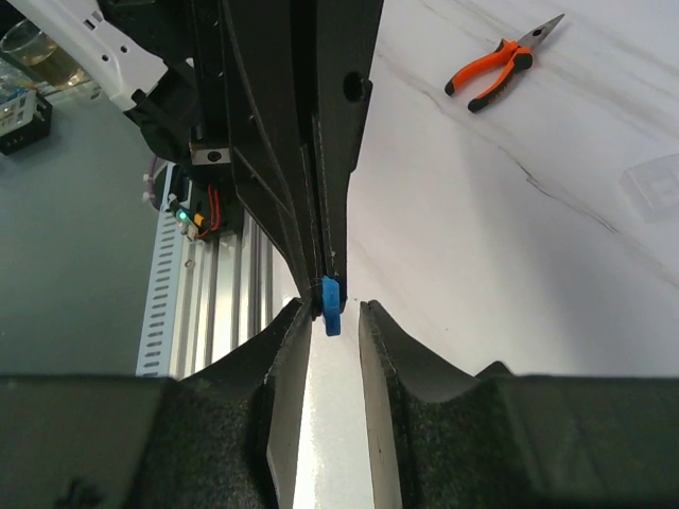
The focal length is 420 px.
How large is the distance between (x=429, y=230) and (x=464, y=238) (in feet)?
0.116

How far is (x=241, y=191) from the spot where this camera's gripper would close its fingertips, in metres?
0.074

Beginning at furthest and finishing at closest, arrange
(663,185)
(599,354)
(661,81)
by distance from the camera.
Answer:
1. (661,81)
2. (663,185)
3. (599,354)

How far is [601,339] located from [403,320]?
0.526ft

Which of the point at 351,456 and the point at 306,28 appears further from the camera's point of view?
the point at 351,456

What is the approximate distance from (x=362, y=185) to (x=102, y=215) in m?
0.364

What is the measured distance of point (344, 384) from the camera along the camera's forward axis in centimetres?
37.4

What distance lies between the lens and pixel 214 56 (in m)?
0.152

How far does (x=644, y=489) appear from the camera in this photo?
28 mm

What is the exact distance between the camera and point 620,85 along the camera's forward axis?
1.419 ft

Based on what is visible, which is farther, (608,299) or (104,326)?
(104,326)

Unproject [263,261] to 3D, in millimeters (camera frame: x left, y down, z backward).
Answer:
(87, 4, -460)

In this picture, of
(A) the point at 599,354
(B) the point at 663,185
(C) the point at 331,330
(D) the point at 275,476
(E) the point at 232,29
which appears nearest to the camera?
(D) the point at 275,476

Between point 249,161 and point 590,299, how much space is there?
12.27 inches

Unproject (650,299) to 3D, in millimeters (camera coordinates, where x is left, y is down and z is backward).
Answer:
(-250, 34, -334)

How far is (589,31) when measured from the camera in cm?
47.8

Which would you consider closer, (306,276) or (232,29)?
(232,29)

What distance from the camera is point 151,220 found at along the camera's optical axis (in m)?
0.533

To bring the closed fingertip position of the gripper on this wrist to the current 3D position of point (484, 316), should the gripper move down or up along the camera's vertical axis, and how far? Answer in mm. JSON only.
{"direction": "down", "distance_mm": 34}

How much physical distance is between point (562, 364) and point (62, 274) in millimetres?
583

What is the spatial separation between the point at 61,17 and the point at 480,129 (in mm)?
407

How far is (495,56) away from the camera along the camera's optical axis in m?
0.475

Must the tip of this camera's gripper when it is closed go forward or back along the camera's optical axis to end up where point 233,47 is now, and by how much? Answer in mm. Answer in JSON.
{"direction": "back", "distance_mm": 18}

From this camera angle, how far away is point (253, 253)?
1.532ft

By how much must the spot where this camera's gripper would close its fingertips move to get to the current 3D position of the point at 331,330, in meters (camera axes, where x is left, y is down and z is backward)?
(-0.002, 0.008, -0.001)

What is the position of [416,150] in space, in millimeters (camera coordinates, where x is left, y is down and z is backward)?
(-84, -121, -471)

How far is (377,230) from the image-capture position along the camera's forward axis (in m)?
0.438
